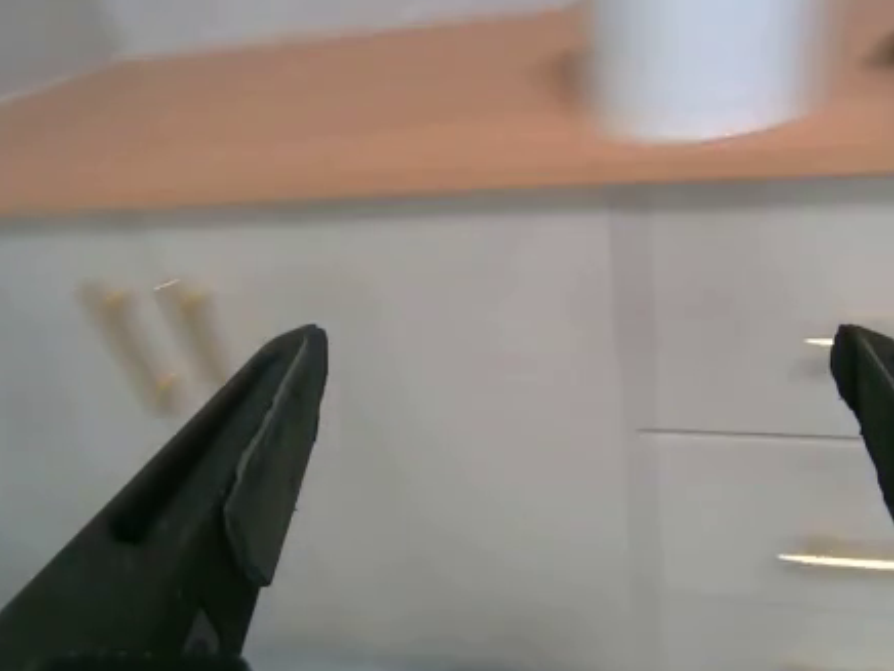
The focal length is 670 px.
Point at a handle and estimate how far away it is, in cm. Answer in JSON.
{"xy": [107, 302], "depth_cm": 58.2}
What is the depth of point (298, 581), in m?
0.834
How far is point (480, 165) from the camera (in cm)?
43.2
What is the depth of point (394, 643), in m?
0.887
